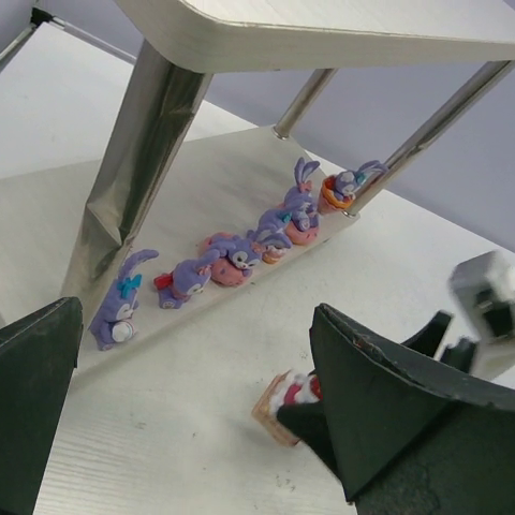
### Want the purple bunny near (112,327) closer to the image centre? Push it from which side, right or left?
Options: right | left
left

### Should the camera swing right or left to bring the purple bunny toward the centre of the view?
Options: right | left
left

